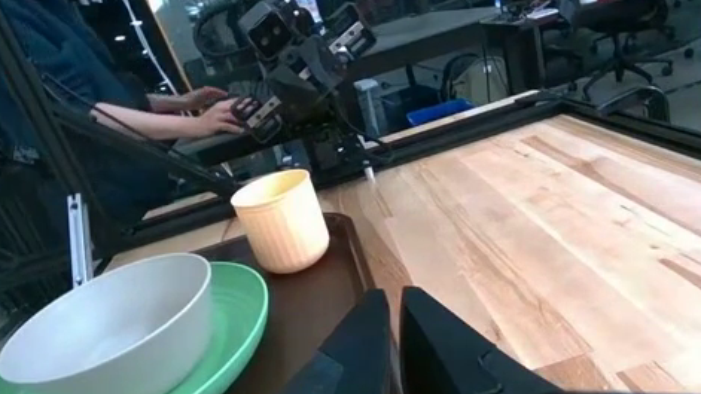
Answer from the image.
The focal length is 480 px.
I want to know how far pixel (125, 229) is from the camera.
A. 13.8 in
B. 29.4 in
B
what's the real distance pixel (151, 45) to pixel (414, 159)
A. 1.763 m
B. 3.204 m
B
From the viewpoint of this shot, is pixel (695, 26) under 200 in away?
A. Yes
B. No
A
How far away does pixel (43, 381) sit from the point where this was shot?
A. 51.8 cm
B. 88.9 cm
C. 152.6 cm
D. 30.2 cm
D
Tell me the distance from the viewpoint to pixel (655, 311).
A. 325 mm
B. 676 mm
A
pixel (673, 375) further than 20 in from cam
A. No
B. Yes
A
